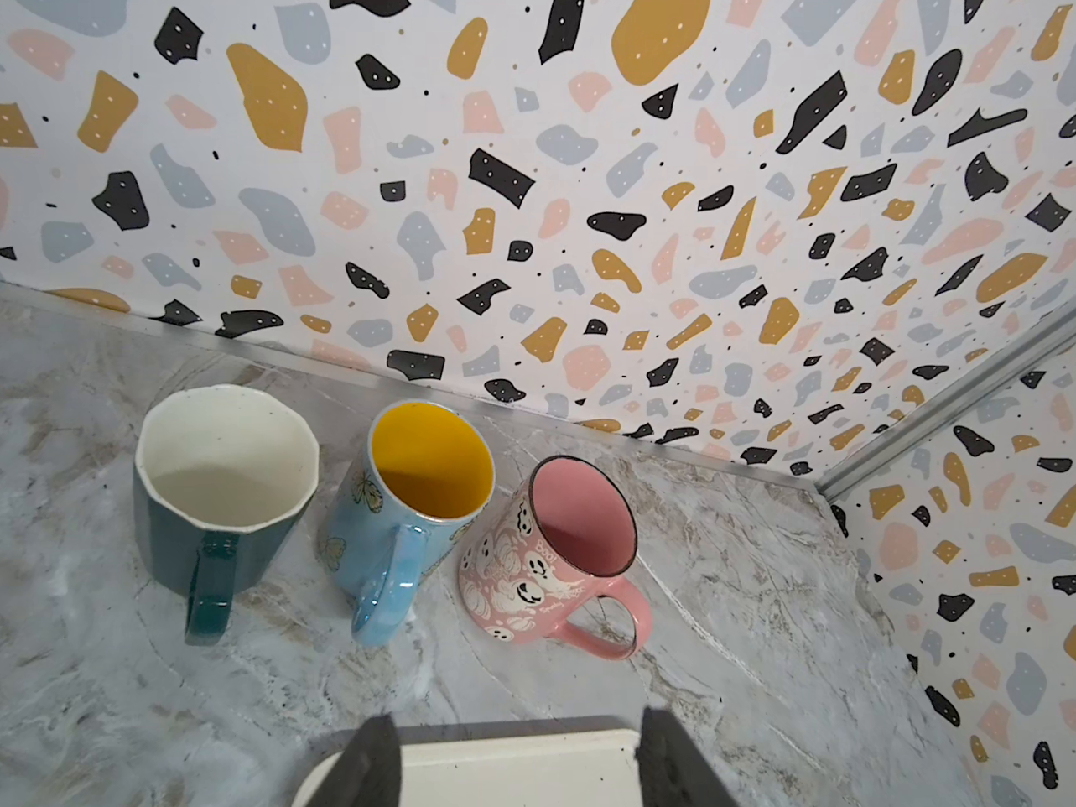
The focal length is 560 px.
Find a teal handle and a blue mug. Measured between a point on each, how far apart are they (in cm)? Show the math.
Teal handle: at (210, 591), depth ≈ 25.8 cm
Blue mug: at (418, 479), depth ≈ 39.7 cm
Difference in the image plane ≈ 7.7 cm
Depth difference = 39.7 − 25.8 = 13.9 cm
Total distance = √(difference in the image plane² + depth difference²) = √(7.7² + 13.9²) = 15.9 cm
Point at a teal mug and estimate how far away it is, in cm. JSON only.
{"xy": [227, 451], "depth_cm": 32.5}
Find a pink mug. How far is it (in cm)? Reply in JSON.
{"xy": [552, 559], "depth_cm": 35.2}
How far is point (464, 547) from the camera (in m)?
0.46
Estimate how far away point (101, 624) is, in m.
0.31
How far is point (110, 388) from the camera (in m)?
0.39
